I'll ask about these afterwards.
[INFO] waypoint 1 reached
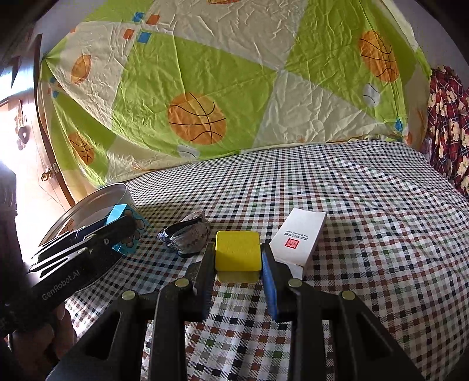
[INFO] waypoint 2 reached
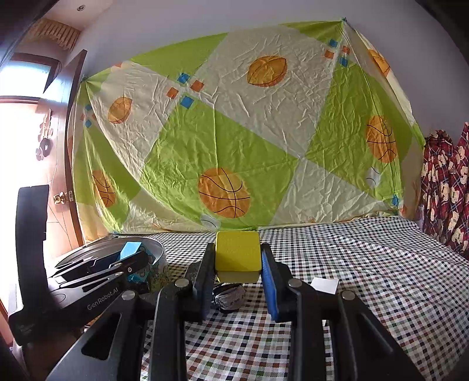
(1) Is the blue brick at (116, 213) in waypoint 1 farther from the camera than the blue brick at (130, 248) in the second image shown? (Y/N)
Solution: N
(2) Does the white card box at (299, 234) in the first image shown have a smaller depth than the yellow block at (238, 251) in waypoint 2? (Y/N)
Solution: N
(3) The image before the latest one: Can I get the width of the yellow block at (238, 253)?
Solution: About 28 mm
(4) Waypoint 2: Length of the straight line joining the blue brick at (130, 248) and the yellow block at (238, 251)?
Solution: About 148 mm
